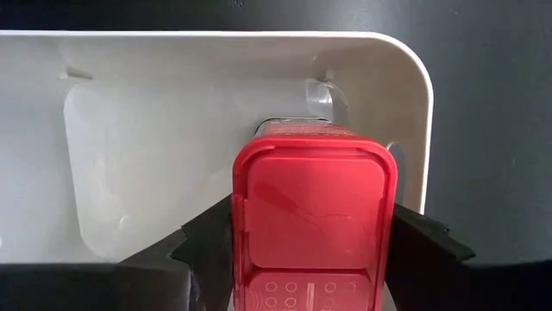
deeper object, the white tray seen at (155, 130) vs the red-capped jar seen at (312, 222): the white tray
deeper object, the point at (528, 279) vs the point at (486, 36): the point at (486, 36)
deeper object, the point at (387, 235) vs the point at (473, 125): the point at (473, 125)
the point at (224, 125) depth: 7.0 inches
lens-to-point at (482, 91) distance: 7.0 inches
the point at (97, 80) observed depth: 6.8 inches
